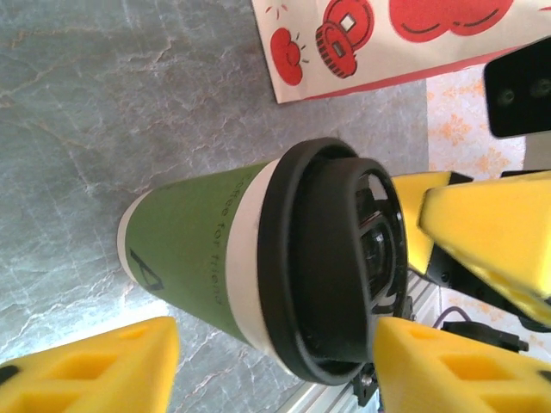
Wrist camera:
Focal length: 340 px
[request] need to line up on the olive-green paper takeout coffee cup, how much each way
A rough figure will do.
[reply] Left: 0.01 m; up: 0.02 m
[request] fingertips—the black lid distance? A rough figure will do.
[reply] 0.03 m
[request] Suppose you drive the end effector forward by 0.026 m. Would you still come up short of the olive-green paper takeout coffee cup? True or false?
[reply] False
